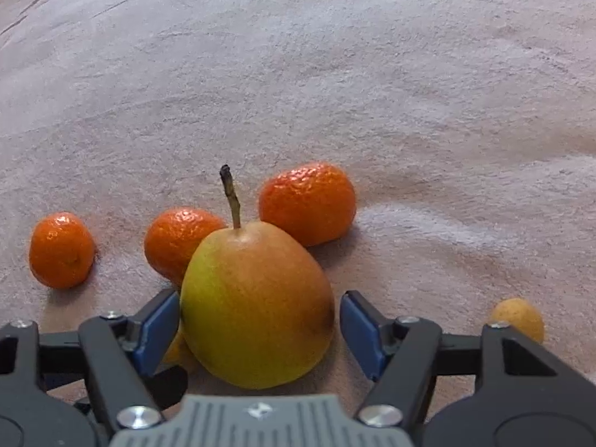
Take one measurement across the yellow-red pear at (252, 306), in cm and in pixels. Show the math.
Physical size ≈ 5.7 cm
Edge pixels: (196, 247), (312, 369)
Size in pixels = √((312 − 196)² + (369 − 247)²) = 168 px
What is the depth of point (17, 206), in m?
0.31
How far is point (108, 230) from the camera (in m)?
0.26
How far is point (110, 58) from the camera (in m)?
0.42
